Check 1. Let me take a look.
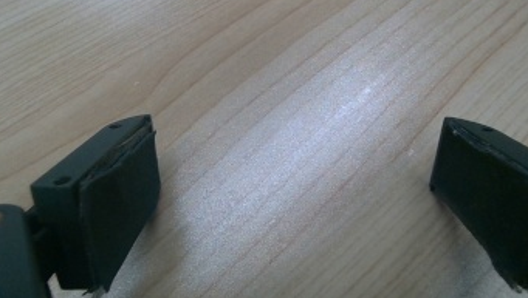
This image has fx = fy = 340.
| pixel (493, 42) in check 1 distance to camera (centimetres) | 12.5 |
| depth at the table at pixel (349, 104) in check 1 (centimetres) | 11.4 |
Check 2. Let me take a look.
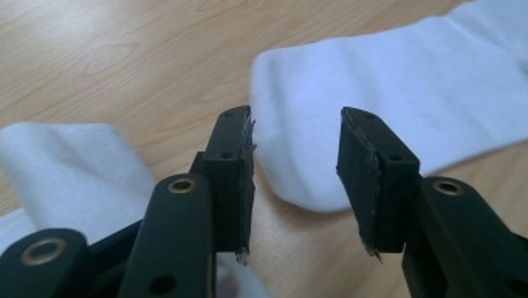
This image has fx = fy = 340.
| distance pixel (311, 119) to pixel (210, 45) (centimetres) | 6.8 |
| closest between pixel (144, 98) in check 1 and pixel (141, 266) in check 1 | pixel (141, 266) in check 1 |
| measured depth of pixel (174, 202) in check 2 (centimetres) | 7.0 |
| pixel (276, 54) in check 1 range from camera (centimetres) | 12.2 |
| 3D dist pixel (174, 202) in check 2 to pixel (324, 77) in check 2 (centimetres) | 11.9 |
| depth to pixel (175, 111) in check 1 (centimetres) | 11.3 |
